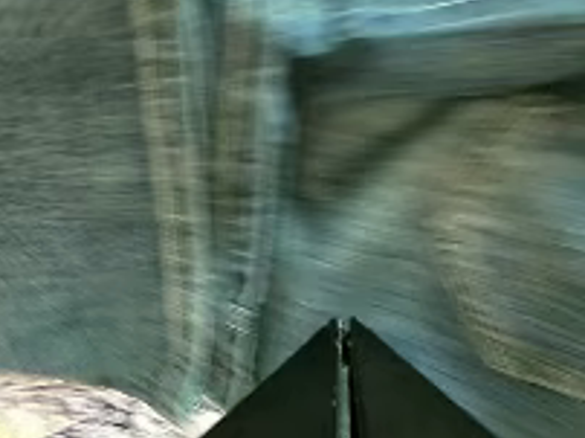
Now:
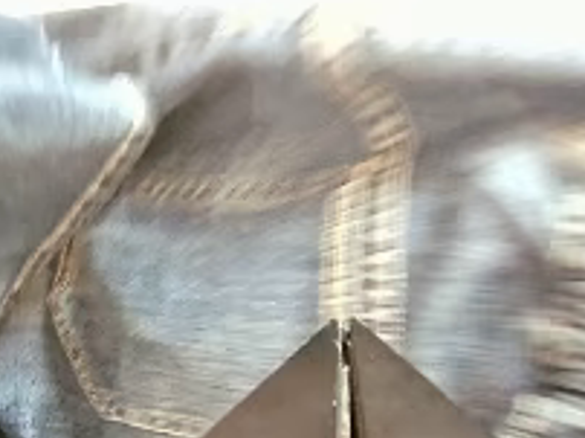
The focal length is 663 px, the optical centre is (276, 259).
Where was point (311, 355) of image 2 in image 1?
on the gripper
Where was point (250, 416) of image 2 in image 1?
on the gripper
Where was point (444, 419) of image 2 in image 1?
on the gripper
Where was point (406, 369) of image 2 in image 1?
on the gripper
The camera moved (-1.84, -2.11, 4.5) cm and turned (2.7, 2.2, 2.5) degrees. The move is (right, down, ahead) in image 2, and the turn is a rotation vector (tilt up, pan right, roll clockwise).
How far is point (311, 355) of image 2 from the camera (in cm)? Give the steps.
Match in image 1: it moves with the camera, so can't triangulate
Depth ≈ 13.8 cm
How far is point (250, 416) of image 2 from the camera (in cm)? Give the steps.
Match in image 1: it moves with the camera, so can't triangulate
Depth ≈ 11.2 cm
